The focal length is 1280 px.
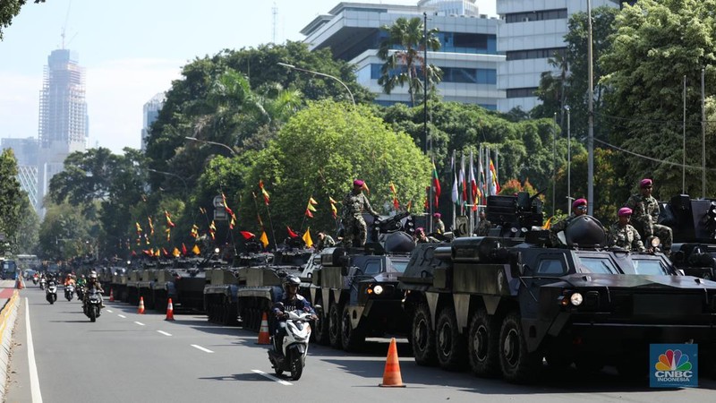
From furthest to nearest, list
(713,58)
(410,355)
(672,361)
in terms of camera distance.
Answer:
(713,58) > (410,355) > (672,361)

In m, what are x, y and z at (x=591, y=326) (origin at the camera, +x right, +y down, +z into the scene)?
(2.81, 1.50, 15.45)

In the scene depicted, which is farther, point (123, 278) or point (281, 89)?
point (281, 89)

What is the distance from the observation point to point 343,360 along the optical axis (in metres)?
21.3

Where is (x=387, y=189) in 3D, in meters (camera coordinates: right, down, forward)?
(1.22, -0.50, 53.59)

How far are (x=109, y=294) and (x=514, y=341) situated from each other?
58.7 m

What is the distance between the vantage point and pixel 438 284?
62.8 feet

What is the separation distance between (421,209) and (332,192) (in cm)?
471

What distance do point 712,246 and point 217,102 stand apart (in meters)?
59.0

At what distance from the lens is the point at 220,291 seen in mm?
36594

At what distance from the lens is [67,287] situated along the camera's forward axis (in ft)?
205

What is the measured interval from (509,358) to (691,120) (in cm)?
2978

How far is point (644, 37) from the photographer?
4503 cm

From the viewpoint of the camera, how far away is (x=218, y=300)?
37.2 metres

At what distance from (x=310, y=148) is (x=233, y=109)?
25.3 meters

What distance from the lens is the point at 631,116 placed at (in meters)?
46.2

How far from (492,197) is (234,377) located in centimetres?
491

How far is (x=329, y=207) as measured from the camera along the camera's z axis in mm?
53406

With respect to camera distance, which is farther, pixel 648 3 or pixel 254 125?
pixel 254 125

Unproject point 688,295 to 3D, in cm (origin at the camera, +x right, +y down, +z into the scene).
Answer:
(405, 115, 1572)

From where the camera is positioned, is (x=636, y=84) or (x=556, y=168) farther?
(x=556, y=168)

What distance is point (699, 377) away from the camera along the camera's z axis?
713 inches

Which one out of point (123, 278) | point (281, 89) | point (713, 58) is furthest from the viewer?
point (281, 89)
